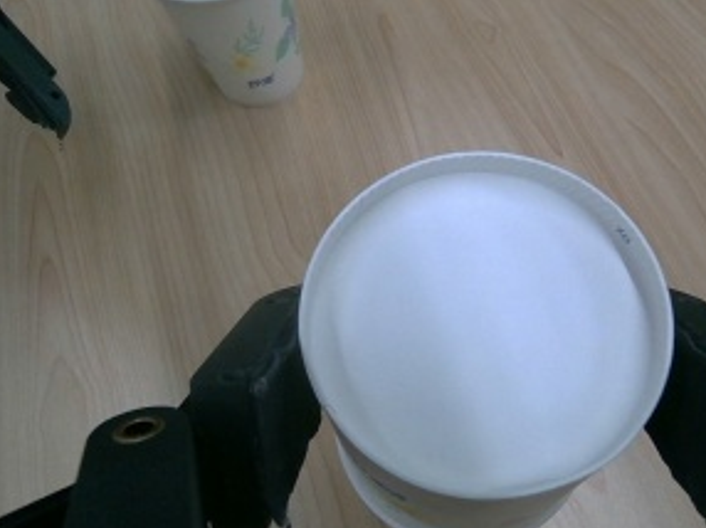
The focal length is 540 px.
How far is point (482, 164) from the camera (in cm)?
8.9
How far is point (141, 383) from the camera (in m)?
0.26
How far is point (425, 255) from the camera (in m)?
0.09
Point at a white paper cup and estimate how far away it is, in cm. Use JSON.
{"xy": [487, 309], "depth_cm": 8.2}
